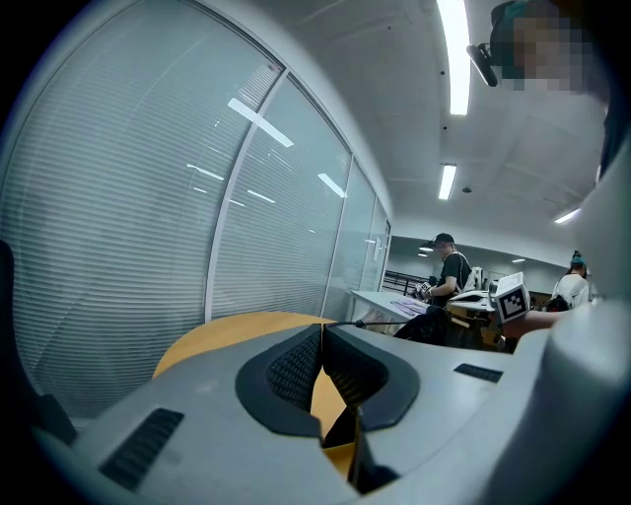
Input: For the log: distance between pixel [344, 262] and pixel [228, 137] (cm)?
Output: 161.0 centimeters
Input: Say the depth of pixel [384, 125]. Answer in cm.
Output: 196.9 centimeters
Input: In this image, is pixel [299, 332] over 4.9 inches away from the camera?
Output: no
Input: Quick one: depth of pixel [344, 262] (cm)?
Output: 179.2 centimeters
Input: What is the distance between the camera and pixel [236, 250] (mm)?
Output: 715 millimeters
